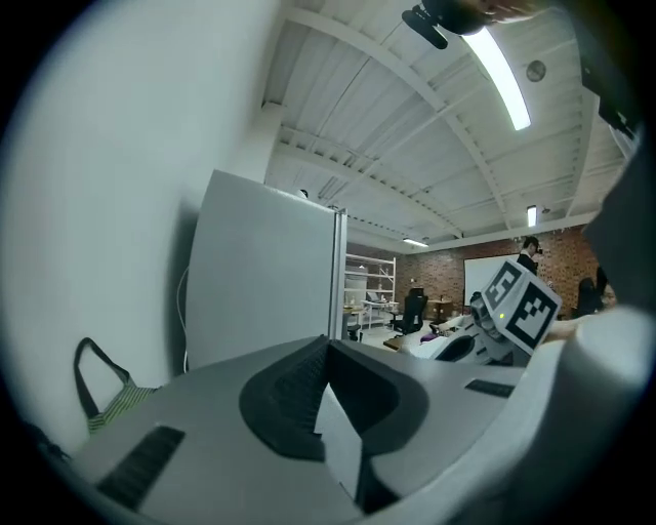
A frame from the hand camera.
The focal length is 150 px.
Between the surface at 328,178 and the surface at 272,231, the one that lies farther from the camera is the surface at 328,178.
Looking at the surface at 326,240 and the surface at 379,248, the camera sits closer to the surface at 326,240.
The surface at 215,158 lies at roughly 0.62 m from the camera.
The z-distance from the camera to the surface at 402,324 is 2.67 m.
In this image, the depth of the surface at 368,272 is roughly 4.74 m.
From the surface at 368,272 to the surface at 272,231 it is 4.52 m.
